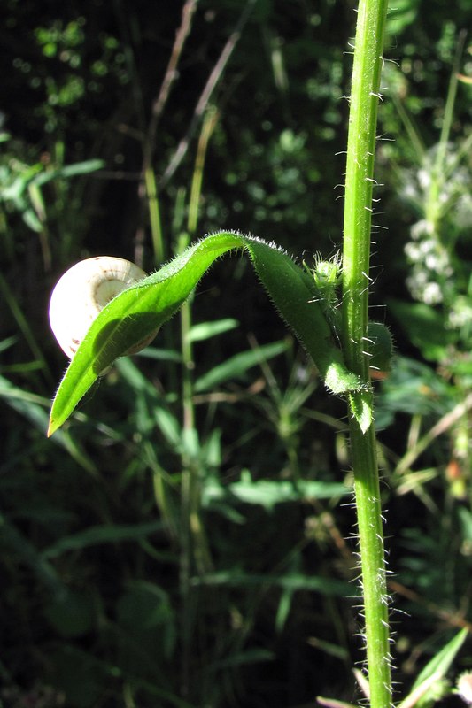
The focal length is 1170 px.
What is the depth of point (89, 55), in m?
0.351
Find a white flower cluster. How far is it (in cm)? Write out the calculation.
Position in the image: (427, 264)
Endpoints: (422, 219), (431, 303)
Apparent span = √((431 − 422)² + (303 − 219)²) = 84 px
Actual span ≈ 2.2 cm
Distance from the camera = focal length × actual span ÷ apparent span = 1170 × 2.2 ÷ 84 = 30.6 cm
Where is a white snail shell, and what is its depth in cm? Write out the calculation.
Position in the image: (89, 298)
Endpoints: (55, 336), (124, 259)
Apparent span = √((124 − 55)² + (336 − 259)²) = 103 px
Actual span ≈ 1.3 cm
Distance from the camera = focal length × actual span ÷ apparent span = 1170 × 1.3 ÷ 103 = 14.8 cm
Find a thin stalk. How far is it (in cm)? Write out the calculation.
Position in the image: (191, 467)
Endpoints: (187, 693), (213, 109)
Apparent span = √((213 − 187)² + (693 − 109)²) = 585 px
Actual span ≈ 13.9 cm
Distance from the camera = focal length × actual span ÷ apparent span = 1170 × 13.9 ÷ 585 = 27.8 cm
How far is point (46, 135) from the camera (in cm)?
34.7
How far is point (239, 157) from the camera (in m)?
0.361
